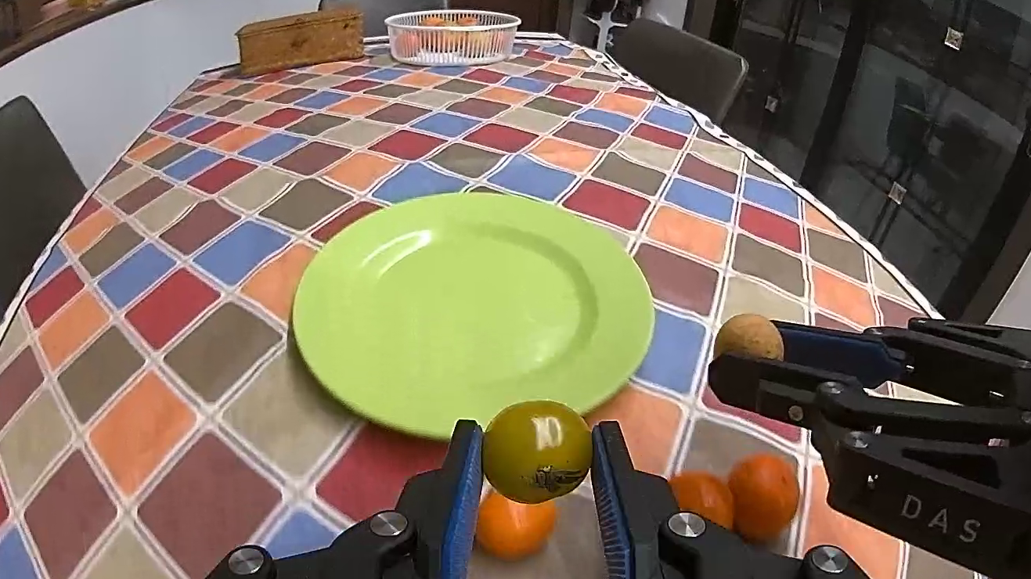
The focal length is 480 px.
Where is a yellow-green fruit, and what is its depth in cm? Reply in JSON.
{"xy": [535, 450], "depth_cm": 10.9}
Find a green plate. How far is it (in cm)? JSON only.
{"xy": [474, 311], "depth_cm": 29.5}
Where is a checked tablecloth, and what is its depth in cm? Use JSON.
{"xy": [150, 329], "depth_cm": 25.7}
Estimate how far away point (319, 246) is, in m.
0.339
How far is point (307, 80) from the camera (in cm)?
68.2
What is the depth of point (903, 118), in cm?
99.4
